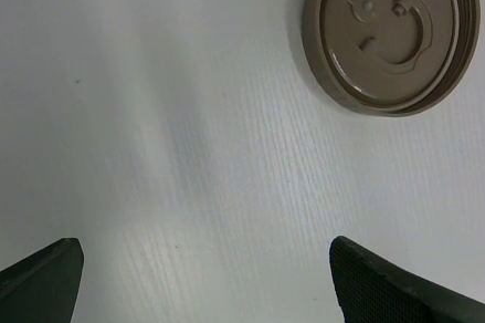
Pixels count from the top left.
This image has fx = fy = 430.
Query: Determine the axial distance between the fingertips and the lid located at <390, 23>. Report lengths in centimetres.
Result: 17.9 centimetres.
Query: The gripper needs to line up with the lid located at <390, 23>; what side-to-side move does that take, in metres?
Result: 0.120 metres to the right.
